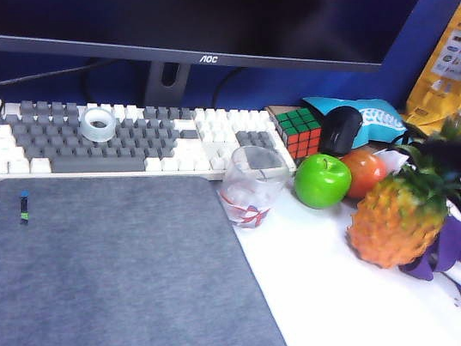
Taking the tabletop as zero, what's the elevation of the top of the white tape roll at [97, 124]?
6.9 centimeters
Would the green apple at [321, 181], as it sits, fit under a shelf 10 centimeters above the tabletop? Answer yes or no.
yes
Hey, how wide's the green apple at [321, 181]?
7.7 centimeters
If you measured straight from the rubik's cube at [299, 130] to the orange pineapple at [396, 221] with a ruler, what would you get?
21.3 centimeters
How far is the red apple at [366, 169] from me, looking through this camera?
60.2 centimeters
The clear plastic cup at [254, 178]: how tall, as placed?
8.6 centimeters
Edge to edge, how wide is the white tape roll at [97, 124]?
4.3 centimeters
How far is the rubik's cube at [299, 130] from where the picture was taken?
62.5 centimeters
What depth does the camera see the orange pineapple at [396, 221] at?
49.0 centimeters
